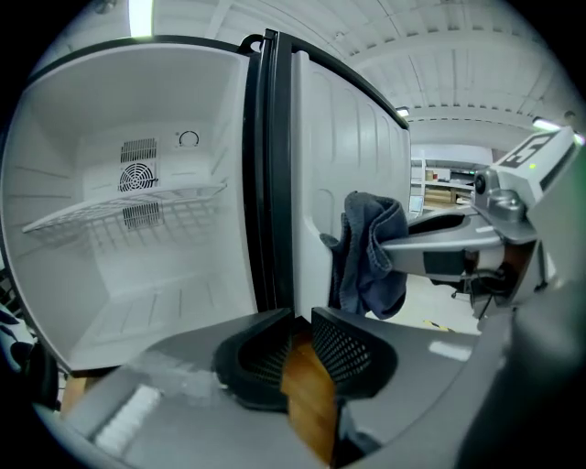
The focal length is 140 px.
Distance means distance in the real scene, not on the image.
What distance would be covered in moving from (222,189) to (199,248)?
0.206m

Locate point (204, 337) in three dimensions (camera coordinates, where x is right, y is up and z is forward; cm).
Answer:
(-4.6, -4.9, 5.2)

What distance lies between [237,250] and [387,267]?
0.582ft

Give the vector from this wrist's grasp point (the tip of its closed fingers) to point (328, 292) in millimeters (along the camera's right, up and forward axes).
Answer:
(24, -3, 30)

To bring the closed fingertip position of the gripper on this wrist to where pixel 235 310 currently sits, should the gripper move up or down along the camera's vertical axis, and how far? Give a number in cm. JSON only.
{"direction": "down", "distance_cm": 7.3}

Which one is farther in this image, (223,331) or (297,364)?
(297,364)

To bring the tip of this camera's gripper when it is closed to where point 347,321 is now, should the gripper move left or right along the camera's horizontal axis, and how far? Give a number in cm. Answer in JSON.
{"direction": "right", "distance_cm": 2.2}

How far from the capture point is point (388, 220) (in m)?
0.106

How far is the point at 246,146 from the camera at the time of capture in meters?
0.139

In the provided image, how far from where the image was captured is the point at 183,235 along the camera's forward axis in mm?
277

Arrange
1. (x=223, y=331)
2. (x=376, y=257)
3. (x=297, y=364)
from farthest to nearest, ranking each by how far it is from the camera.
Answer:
(x=297, y=364)
(x=376, y=257)
(x=223, y=331)

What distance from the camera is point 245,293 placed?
201 millimetres

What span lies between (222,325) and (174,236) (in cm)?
32.2

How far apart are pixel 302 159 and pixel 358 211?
0.249 ft

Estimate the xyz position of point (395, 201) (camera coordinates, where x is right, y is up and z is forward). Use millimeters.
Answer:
(90, 35, 112)

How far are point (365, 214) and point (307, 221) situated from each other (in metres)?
0.060

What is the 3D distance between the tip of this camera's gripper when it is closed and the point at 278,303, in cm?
7.6

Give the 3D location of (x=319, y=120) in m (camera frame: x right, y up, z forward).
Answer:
(0.026, 0.152, 0.144)

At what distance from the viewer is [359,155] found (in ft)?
0.638

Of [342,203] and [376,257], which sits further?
[342,203]

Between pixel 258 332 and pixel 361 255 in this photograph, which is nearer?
pixel 258 332

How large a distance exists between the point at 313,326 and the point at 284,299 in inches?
2.98

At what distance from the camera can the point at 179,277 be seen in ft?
0.915

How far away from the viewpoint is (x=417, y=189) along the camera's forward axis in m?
1.912

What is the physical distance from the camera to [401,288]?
4.65 inches

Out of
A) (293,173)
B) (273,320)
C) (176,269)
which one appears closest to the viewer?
(273,320)

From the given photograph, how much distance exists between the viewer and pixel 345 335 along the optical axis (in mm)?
66
